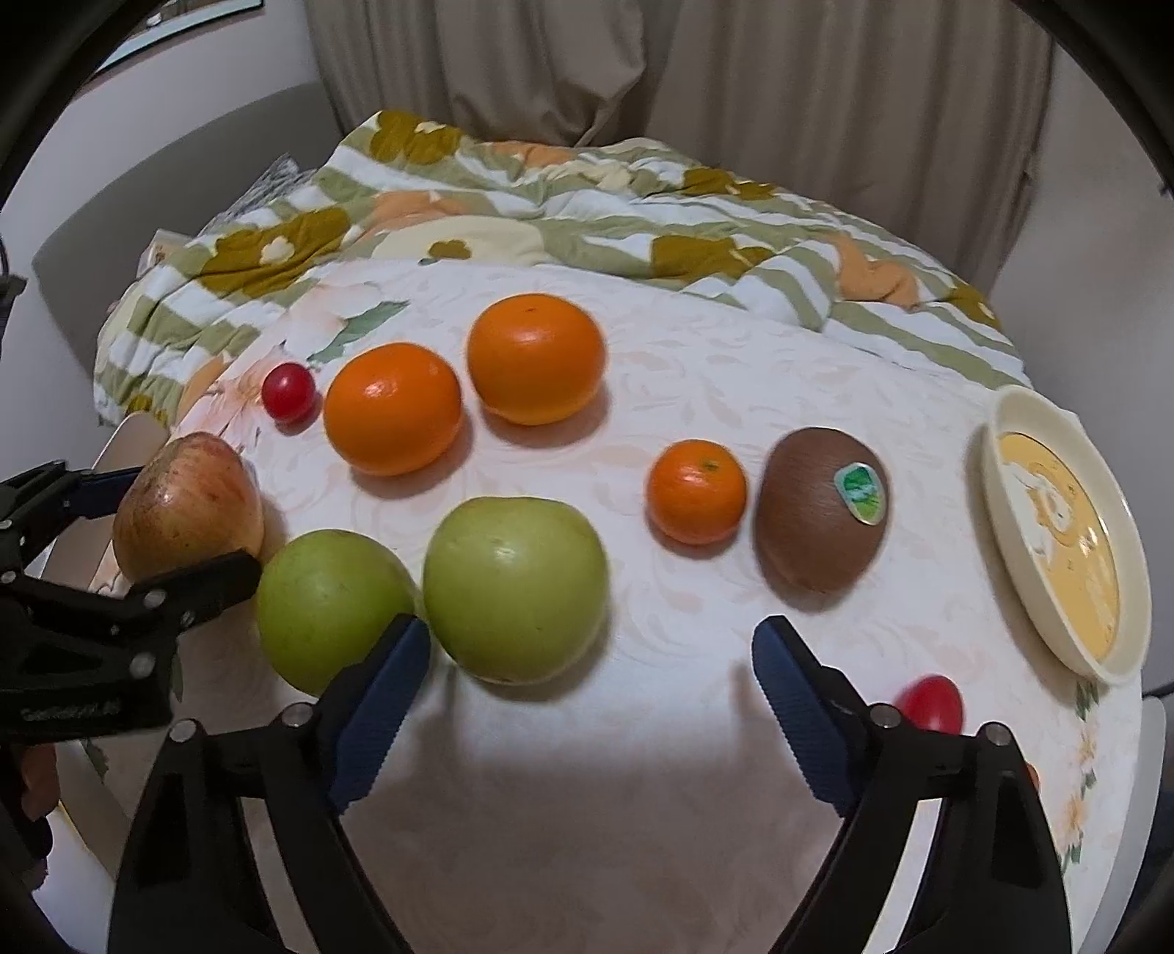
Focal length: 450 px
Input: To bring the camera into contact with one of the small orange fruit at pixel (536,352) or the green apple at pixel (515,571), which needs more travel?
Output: The small orange fruit.
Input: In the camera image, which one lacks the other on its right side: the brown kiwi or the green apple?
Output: The brown kiwi.
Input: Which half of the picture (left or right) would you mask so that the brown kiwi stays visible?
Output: Left.
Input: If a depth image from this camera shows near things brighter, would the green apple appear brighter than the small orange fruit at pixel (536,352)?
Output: Yes.
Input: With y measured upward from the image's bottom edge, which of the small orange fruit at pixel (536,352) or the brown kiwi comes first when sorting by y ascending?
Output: The brown kiwi.
